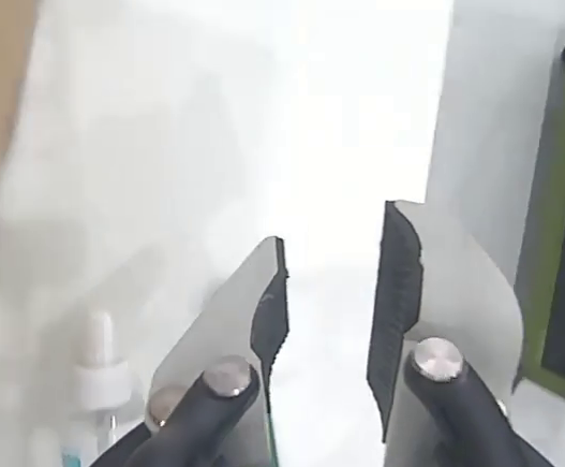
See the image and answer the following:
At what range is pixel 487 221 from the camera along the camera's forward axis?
92.8 cm

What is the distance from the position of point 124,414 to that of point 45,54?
19.2 centimetres

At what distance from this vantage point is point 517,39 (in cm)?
93.6

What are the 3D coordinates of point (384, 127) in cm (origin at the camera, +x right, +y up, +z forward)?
(5.5, 5.9, 28.4)

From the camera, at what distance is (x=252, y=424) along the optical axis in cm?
8.6

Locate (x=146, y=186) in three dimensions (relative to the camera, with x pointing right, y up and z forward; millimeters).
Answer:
(-72, 24, 280)

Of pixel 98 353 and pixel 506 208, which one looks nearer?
pixel 98 353

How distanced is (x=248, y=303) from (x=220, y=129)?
18.8 centimetres

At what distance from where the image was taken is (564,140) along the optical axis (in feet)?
2.617

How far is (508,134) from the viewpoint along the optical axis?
93.1 cm

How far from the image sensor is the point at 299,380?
0.284m

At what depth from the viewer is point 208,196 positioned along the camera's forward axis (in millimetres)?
281

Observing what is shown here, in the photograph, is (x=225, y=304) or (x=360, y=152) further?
(x=360, y=152)

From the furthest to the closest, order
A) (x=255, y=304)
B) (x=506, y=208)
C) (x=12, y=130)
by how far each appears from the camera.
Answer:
(x=506, y=208), (x=12, y=130), (x=255, y=304)

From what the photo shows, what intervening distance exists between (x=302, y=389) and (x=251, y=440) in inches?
7.98

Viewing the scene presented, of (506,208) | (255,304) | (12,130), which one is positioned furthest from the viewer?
(506,208)

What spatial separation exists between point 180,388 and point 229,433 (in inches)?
0.52

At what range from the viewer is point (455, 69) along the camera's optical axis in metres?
0.927

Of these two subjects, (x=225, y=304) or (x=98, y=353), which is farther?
(x=98, y=353)

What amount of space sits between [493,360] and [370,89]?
21.8cm

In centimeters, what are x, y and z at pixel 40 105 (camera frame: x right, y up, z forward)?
(-12.5, 6.5, 27.7)

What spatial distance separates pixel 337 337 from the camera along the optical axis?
0.284m

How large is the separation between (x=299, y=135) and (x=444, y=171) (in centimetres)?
70.4
